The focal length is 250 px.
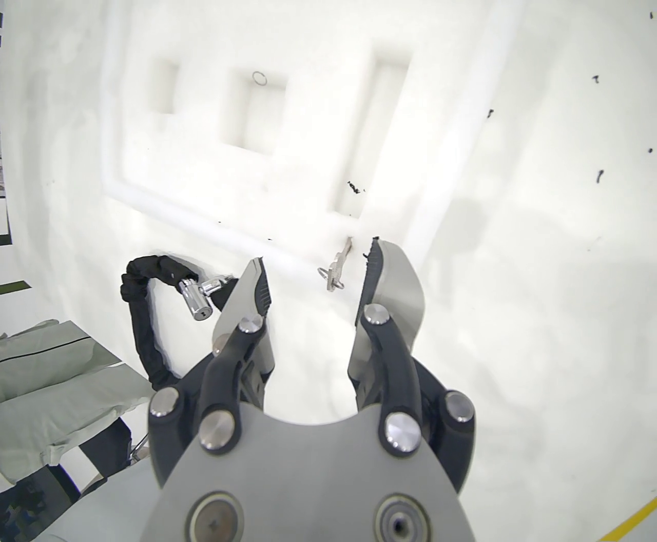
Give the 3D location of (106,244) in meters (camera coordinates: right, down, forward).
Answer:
(-0.289, -0.026, 0.330)

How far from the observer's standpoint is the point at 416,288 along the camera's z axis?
0.312ft

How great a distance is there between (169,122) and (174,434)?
8.92 inches

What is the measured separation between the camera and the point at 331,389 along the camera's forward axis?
25.2 cm

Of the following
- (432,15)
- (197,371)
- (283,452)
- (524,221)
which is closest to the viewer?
(283,452)

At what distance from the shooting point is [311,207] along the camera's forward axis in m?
0.173

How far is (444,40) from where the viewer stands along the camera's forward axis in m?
0.131

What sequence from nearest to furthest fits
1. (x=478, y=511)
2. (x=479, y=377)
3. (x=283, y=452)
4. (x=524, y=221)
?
(x=283, y=452)
(x=524, y=221)
(x=479, y=377)
(x=478, y=511)

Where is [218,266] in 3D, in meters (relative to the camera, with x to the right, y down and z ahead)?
(-0.106, 0.004, 0.263)

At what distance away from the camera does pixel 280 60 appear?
0.526 ft

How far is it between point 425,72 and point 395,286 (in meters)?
0.135

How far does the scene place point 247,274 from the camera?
0.383 ft

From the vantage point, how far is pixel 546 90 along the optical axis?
0.131m

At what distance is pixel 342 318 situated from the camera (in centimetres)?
22.7

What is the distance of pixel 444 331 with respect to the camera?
0.194 metres

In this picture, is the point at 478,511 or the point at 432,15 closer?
the point at 432,15

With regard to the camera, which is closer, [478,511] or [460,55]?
[460,55]

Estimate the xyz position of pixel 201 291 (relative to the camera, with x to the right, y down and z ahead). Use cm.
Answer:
(-11.6, 2.9, 24.6)

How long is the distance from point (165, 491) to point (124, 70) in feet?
0.964

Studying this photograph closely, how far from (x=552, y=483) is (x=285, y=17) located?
42.4 centimetres

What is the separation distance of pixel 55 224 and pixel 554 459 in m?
0.697

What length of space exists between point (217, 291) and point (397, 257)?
20.1cm
